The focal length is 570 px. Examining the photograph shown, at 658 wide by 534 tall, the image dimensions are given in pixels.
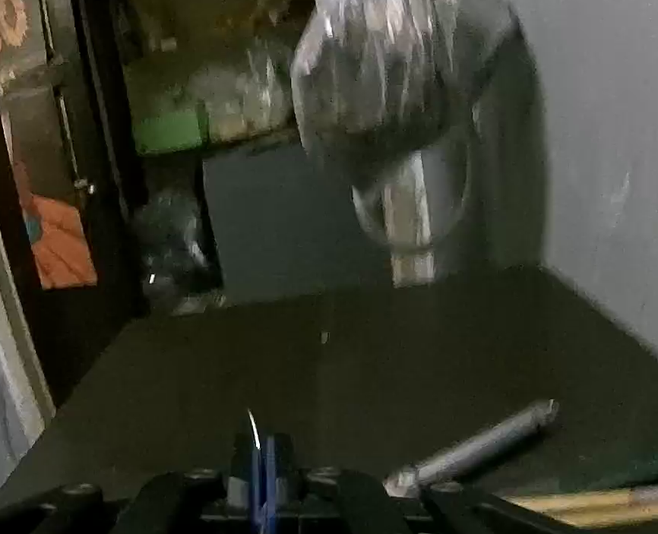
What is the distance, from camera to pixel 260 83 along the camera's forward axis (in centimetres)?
204.8

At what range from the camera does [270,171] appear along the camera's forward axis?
121.6cm

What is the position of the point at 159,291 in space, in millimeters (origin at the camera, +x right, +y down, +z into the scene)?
(-555, 77, 1803)

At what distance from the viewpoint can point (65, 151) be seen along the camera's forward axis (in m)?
1.584

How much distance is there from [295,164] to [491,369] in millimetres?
879

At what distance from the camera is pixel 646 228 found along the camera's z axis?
0.386 meters

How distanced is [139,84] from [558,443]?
81.97 inches

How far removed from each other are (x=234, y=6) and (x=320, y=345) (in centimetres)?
184.4

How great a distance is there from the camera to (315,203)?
1235 millimetres

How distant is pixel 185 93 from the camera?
80.61 inches

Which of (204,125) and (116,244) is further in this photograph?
(204,125)

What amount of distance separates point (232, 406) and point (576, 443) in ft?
0.811

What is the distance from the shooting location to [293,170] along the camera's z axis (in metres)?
1.217

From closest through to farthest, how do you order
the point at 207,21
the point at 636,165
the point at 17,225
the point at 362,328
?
the point at 636,165, the point at 362,328, the point at 17,225, the point at 207,21

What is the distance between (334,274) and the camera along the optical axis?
127.9cm

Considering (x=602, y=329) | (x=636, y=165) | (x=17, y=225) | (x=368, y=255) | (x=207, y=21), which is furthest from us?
(x=207, y=21)

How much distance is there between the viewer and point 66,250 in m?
1.666

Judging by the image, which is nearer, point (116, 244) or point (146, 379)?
point (146, 379)

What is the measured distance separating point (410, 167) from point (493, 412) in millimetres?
552

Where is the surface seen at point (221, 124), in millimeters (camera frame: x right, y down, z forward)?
(-398, -548, 2078)

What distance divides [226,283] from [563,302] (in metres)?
0.914

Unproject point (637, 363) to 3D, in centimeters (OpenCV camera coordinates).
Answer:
(23.5, 6.7, 37.5)

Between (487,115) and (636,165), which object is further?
(487,115)
